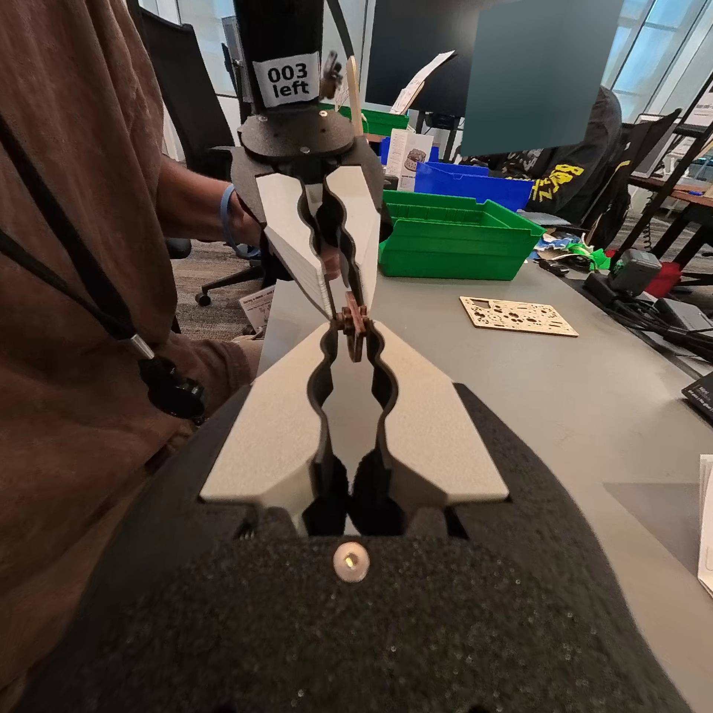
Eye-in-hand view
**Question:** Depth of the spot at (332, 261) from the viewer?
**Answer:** About 24.5cm.

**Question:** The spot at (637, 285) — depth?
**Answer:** Its depth is about 52.4cm.

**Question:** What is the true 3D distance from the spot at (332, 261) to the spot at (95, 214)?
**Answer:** Just about 17.7cm.

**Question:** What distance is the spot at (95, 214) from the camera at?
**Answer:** Somewhere near 22.1cm.

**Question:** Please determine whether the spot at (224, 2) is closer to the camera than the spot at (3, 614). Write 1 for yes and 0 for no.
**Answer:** 0

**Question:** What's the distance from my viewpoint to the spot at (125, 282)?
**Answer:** 25.0cm.

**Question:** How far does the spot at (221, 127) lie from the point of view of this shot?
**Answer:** Estimated at 125.5cm.

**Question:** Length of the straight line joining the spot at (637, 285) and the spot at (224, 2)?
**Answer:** I get 541.0cm.

